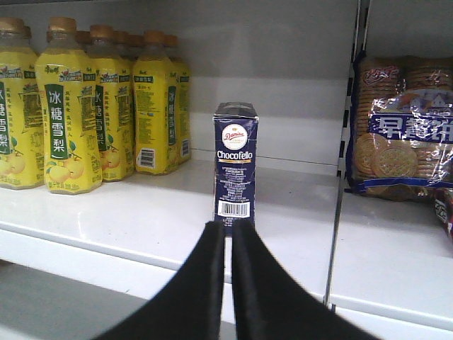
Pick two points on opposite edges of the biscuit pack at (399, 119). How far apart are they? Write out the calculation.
Real span ≈ 18.5 cm
Edges: (399, 58), (399, 200)
Apparent span = 200 − 58 = 142 px
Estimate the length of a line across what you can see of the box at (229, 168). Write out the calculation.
Real span ≈ 3.7 cm
Edges: (215, 168), (255, 168)
Apparent span = 255 − 215 = 40 px
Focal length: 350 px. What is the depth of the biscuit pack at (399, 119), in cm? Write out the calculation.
Depth = focal length × real span / apparent span = 350 × 18.5 / 142 = 45.6 cm
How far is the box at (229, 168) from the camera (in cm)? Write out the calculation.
Depth = focal length × real span / apparent span = 350 × 3.7 / 40 = 32.4 cm
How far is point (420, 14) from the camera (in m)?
0.482
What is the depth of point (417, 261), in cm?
30.5
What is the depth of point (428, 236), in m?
0.357
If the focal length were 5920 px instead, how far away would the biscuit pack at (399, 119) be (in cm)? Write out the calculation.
Depth = focal length × real span / apparent span = 5920 × 18.5 / 142 = 771.3 cm
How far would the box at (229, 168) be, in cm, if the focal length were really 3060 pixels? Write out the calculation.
Depth = focal length × real span / apparent span = 3060 × 3.7 / 40 = 283.1 cm
